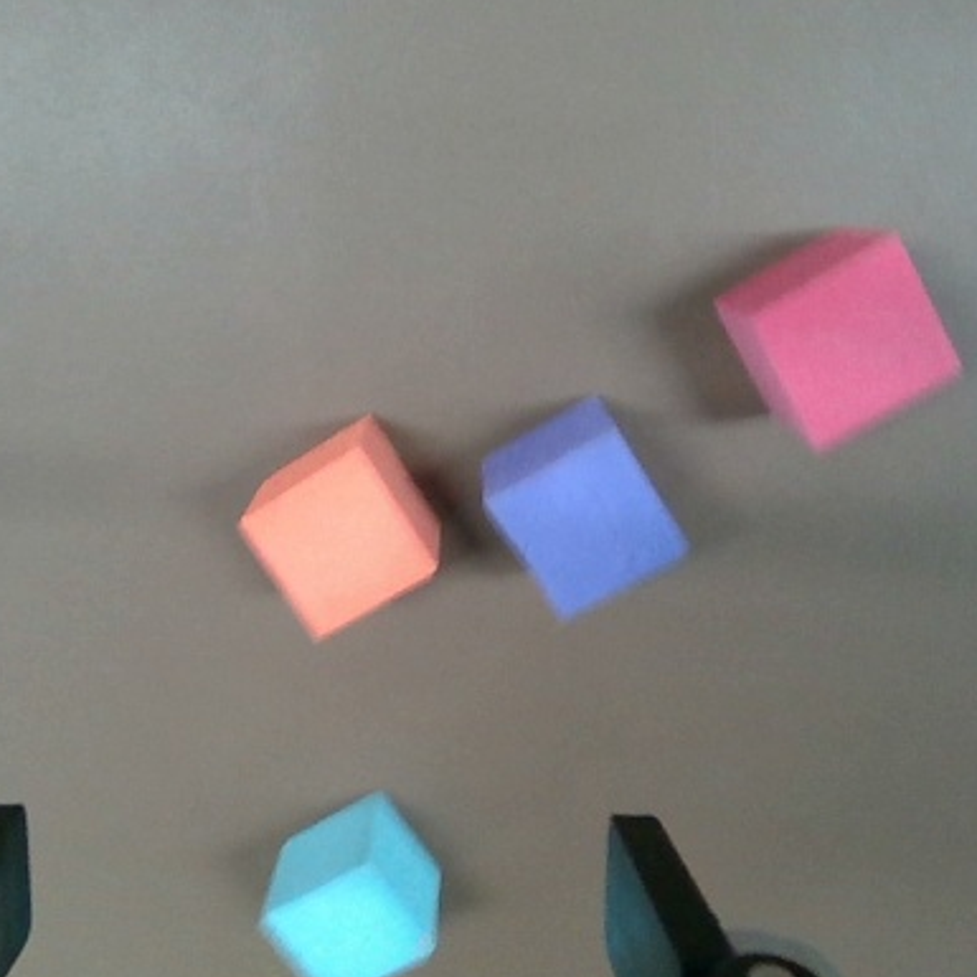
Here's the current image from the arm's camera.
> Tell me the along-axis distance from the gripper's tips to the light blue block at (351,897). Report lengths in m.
Roughly 0.286 m
